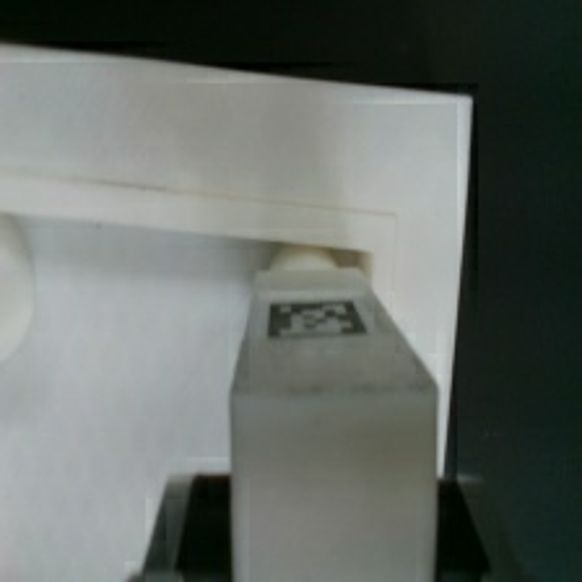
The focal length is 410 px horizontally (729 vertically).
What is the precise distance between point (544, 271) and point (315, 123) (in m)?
0.10

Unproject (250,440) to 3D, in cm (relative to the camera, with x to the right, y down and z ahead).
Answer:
(-0.7, 1.3, 6.1)

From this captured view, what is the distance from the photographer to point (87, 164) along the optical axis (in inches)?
4.67

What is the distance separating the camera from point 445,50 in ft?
0.47

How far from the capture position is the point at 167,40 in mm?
141

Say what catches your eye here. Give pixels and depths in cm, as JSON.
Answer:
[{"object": "leg", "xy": [326, 404], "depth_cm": 6.1}, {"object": "tray", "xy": [157, 248], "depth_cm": 15.0}]

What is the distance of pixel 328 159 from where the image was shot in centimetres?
12.1

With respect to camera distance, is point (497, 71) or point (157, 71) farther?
point (497, 71)

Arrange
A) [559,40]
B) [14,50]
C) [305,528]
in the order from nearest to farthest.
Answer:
[305,528]
[14,50]
[559,40]

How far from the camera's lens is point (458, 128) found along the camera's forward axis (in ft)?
0.40

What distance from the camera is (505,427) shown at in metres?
0.16

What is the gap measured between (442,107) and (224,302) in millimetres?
84

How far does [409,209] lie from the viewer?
0.12 metres

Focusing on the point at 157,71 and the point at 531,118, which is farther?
the point at 531,118

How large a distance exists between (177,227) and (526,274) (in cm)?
12.7

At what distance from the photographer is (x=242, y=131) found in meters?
0.12

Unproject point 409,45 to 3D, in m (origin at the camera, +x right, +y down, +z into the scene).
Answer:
(0.040, -0.047, 0.144)

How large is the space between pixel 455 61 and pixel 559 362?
7.9cm
